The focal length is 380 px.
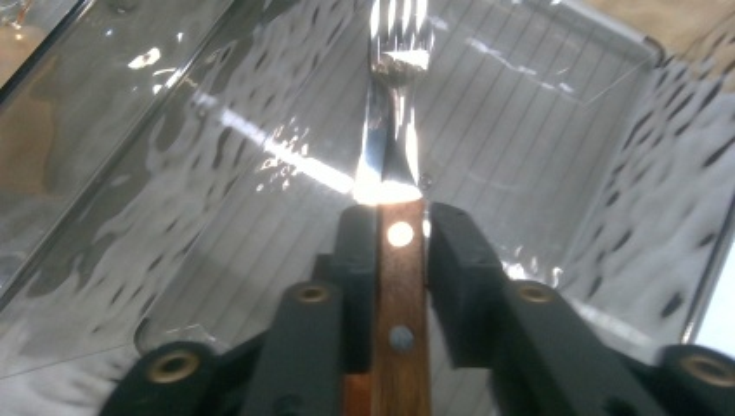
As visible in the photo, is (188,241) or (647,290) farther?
(188,241)

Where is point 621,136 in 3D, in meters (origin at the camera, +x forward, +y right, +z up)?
(0.181, 0.123, 0.035)

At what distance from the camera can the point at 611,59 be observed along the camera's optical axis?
0.191m

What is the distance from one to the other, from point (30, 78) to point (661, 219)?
7.72 inches

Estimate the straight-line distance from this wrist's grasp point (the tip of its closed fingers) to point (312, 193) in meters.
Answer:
0.071

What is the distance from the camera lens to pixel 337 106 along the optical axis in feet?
0.597

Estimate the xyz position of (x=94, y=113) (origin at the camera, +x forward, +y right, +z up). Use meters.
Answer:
(0.127, -0.093, 0.032)

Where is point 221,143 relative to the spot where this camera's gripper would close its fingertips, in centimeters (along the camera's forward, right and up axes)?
(2.9, -6.4, 3.1)

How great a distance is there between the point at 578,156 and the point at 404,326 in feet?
0.477

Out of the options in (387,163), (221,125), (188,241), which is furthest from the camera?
(188,241)

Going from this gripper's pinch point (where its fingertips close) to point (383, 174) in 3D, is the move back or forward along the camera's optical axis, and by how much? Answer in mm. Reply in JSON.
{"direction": "back", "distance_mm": 24}

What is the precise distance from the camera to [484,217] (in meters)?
0.173

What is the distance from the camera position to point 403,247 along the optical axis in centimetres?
8.3

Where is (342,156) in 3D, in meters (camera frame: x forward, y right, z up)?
(0.178, -0.012, 0.024)

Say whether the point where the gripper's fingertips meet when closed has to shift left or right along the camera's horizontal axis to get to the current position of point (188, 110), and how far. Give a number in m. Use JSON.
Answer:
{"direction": "left", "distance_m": 0.063}

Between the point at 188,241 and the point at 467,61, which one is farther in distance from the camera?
the point at 467,61

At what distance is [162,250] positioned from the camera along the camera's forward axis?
14.4 centimetres

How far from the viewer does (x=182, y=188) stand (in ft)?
0.436

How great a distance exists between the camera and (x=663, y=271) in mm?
112

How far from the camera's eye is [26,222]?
128 millimetres

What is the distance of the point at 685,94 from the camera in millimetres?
153

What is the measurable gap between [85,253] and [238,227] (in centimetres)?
6.8

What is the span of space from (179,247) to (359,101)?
10.4 centimetres

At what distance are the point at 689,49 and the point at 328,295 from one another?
0.209 m

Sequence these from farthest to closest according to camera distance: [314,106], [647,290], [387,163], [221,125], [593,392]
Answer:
[314,106]
[221,125]
[647,290]
[387,163]
[593,392]

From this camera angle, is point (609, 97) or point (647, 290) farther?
point (609, 97)

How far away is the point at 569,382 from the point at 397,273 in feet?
0.131
